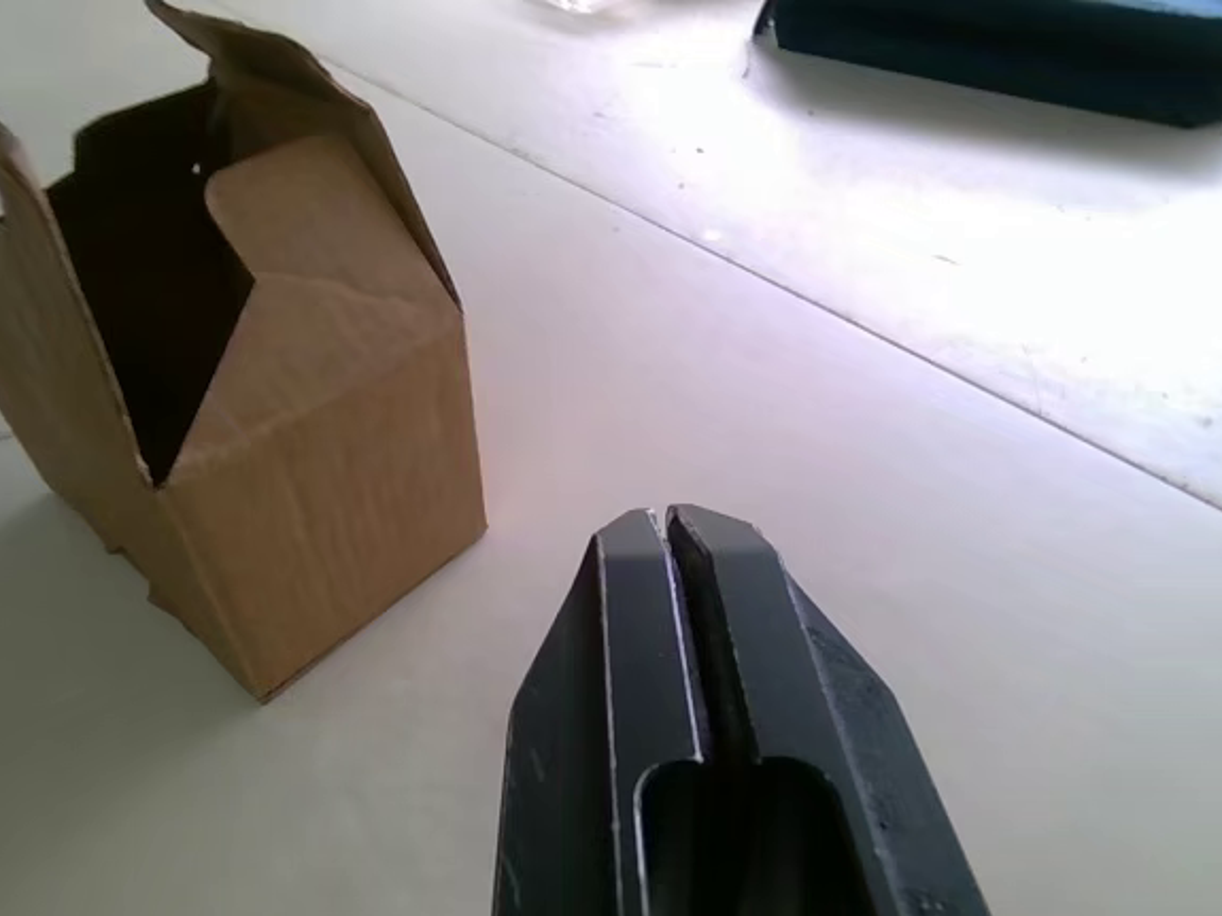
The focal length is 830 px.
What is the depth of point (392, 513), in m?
0.172
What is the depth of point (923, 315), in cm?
25.6
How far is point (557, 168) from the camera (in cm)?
32.8
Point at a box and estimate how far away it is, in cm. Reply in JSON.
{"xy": [260, 428], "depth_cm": 13.8}
